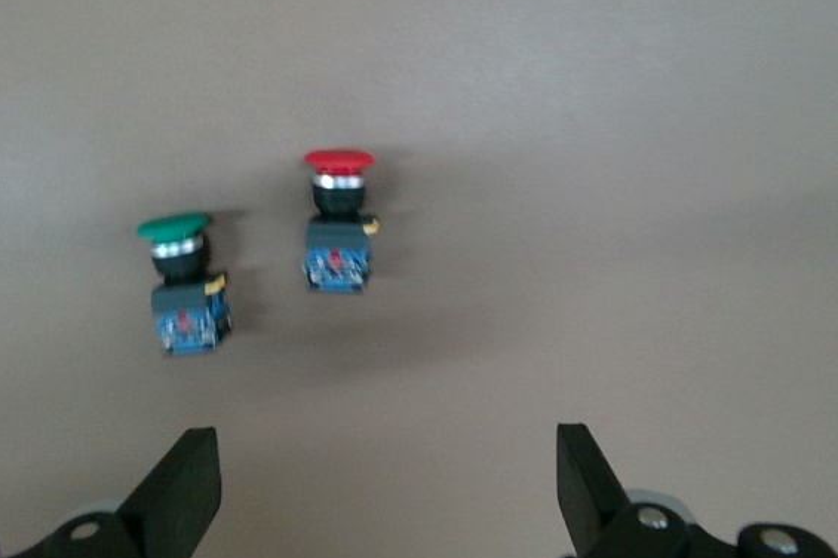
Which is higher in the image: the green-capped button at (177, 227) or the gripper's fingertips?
The green-capped button at (177, 227) is higher in the image.

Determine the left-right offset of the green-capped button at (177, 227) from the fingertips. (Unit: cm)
That's 13.2 cm left.

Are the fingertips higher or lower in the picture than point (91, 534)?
In the picture, the fingertips appear higher than point (91, 534).

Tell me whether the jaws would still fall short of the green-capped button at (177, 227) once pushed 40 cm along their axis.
No.

